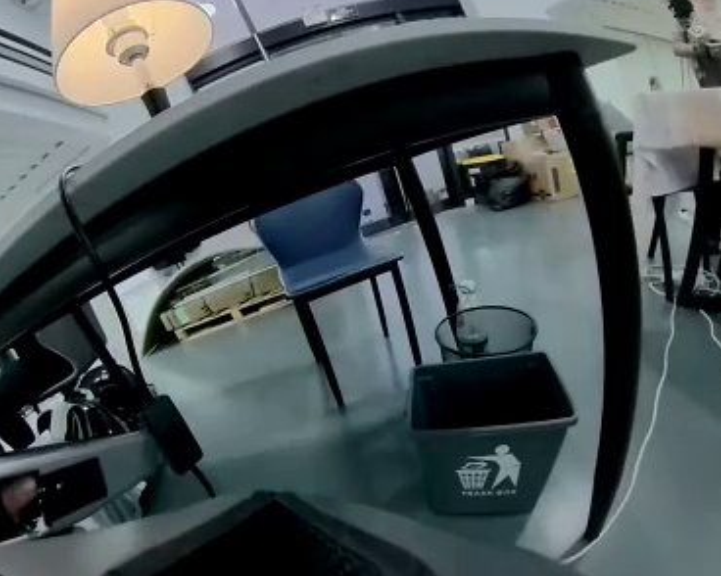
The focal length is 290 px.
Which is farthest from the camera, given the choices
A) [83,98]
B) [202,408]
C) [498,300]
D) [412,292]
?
[412,292]

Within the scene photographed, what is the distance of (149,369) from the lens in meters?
1.741

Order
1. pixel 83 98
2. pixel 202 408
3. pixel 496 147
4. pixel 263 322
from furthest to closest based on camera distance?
1. pixel 496 147
2. pixel 263 322
3. pixel 202 408
4. pixel 83 98

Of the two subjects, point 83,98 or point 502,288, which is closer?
point 83,98

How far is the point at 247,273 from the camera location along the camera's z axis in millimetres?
2163

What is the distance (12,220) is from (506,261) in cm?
559.9

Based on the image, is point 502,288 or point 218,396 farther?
point 502,288

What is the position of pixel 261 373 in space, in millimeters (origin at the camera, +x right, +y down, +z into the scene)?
(-466, 406, 1327)

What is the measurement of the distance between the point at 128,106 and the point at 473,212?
4027 mm

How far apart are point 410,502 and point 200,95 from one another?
2.560 ft

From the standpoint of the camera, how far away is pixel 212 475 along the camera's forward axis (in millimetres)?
753

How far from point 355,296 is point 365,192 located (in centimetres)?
207.1

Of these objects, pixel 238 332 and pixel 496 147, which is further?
pixel 496 147

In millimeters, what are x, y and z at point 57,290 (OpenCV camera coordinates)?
(-275, -12, 187)

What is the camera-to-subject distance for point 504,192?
322.8cm

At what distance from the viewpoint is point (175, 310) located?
6.911 feet

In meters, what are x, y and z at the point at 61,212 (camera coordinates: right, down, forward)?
(-0.188, -0.062, 0.134)

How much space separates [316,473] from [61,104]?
3772mm

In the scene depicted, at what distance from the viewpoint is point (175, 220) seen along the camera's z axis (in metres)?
0.207

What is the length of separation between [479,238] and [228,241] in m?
2.439

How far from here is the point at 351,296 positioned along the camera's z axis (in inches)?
76.34

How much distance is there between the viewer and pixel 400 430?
82.2 cm

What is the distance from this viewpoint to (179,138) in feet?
0.490
